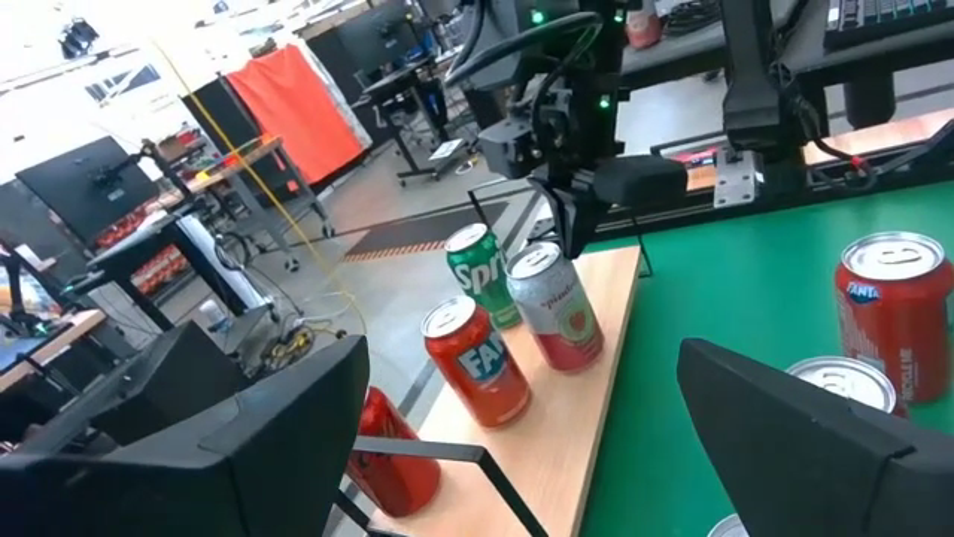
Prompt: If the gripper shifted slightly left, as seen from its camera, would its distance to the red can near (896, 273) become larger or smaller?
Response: Larger.

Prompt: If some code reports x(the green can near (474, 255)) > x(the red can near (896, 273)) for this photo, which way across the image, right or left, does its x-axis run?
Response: Left.

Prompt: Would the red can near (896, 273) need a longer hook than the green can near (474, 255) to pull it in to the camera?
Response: No.

